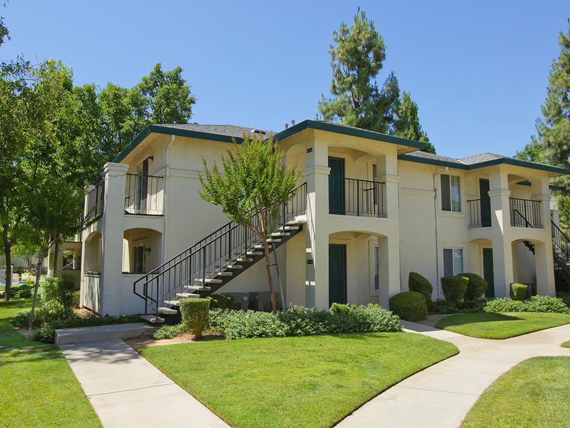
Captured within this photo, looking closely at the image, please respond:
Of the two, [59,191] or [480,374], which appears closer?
[480,374]

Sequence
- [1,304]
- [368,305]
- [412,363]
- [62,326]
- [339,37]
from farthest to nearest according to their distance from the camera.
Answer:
[339,37], [1,304], [368,305], [62,326], [412,363]

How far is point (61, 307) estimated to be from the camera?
1421 cm

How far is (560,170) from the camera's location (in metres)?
18.5

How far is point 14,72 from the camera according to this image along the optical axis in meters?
17.4

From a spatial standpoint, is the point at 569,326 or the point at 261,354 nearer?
the point at 261,354

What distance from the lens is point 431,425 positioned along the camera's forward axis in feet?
16.6

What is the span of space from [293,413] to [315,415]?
0.85ft

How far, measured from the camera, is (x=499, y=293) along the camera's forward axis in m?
17.2

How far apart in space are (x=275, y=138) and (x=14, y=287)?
951 inches

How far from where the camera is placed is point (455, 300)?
15818 mm

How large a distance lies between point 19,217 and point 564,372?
1968 cm

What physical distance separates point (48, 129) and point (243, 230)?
32.8 feet

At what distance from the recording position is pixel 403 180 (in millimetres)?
17358

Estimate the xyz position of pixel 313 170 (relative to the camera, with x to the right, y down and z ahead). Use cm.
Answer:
(84, -126, 1316)

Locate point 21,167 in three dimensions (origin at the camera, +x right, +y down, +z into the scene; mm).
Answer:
(-12681, -2252, 22283)

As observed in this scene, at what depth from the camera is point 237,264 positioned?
12625mm

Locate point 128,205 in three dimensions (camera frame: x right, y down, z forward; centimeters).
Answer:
(-621, -33, 1828)

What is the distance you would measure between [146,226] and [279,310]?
4750 mm

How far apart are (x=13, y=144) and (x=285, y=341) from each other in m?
13.1

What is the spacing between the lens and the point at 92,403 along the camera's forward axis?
19.0ft

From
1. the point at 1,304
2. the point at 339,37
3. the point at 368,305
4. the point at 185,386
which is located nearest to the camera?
the point at 185,386

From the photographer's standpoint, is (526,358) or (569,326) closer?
(526,358)
